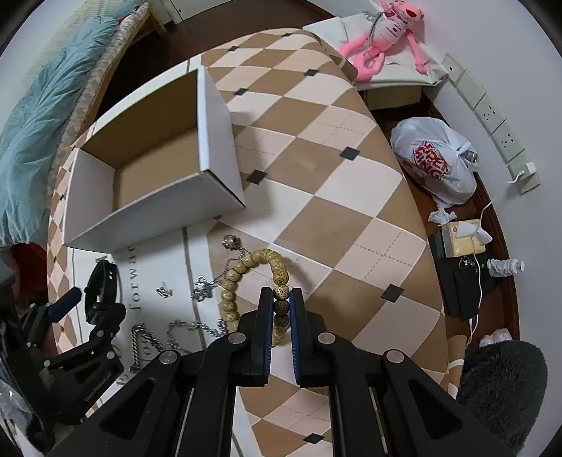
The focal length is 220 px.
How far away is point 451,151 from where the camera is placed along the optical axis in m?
0.42

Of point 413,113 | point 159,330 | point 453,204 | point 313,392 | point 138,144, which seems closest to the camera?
point 313,392

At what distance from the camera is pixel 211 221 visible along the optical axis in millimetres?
190

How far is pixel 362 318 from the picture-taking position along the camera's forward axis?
0.15 metres

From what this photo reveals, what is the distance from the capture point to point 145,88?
275 millimetres

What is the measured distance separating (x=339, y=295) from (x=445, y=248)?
546mm

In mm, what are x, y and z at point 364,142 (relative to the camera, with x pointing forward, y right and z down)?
(181, 75, -78)

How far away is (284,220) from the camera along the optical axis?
0.18 metres

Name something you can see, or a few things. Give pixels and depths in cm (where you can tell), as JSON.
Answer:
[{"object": "bead bracelet", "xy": [246, 268]}, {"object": "checkered tablecloth", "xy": [317, 179], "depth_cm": 18.1}, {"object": "open cardboard box", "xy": [155, 165], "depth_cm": 21.8}]

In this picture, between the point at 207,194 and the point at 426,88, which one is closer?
the point at 207,194

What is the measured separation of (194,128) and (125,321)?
0.742ft

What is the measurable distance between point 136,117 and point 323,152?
19.4 centimetres

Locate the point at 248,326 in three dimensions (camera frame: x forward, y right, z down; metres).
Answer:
(0.087, -0.014, 0.041)

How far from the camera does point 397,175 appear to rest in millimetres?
170

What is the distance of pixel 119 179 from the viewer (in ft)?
0.74

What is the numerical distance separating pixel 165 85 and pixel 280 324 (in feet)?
0.72

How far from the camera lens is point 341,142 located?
18.5 centimetres

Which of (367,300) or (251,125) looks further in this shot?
(251,125)
